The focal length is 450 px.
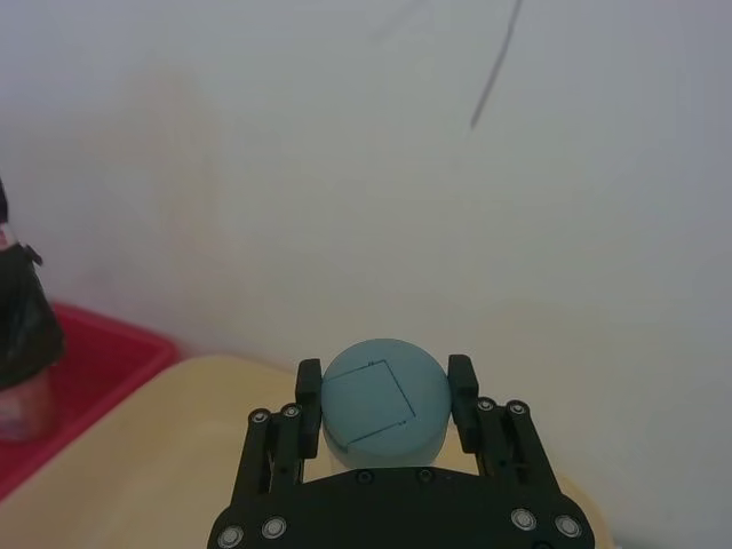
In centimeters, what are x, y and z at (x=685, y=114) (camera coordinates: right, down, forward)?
(16.4, -8.3, 23.0)

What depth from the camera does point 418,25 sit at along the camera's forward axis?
255mm

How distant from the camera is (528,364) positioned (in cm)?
33.0

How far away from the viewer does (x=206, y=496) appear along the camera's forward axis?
0.35m

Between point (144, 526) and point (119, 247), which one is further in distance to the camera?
point (119, 247)

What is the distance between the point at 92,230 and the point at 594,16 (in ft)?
1.37

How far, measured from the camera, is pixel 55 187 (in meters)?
0.40

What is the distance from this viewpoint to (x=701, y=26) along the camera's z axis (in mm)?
212

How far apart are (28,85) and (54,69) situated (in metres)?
0.03

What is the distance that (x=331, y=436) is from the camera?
0.15 m

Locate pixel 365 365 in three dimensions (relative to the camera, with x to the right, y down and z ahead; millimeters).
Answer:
(-1, 33, 166)

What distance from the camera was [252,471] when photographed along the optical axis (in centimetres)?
12.6

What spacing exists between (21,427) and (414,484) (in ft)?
1.32

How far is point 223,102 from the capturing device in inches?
12.46

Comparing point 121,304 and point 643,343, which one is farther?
point 121,304

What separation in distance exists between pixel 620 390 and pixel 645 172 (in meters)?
0.15

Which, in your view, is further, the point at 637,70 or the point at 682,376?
the point at 682,376

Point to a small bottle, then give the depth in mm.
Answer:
(384, 404), 157 mm
